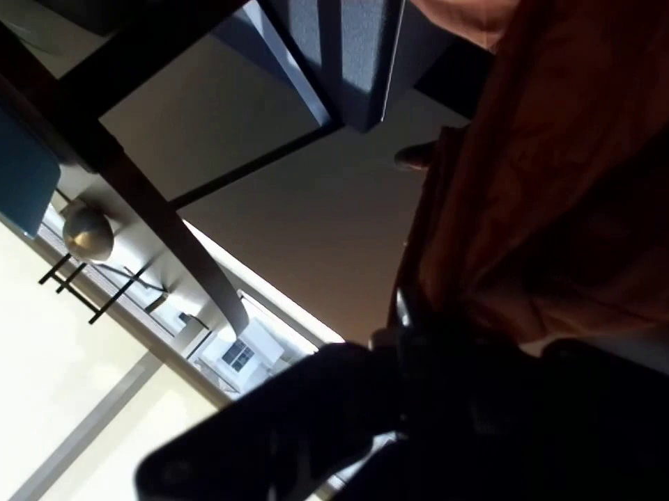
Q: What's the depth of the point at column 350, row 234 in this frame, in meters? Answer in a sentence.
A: The point at column 350, row 234 is at a depth of 1.115 m.
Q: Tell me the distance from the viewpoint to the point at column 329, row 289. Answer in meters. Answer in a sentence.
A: Along the camera's viewing axis, the point at column 329, row 289 is 1.101 m out.
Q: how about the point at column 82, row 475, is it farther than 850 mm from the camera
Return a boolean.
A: true
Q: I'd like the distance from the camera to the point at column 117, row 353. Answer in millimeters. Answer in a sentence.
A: Measured from the camera, the point at column 117, row 353 is 1364 mm away.
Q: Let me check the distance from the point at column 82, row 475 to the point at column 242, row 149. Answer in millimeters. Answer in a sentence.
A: Going straight from the point at column 82, row 475 to the point at column 242, row 149 covers 896 mm.
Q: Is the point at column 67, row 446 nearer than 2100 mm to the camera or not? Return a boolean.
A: true
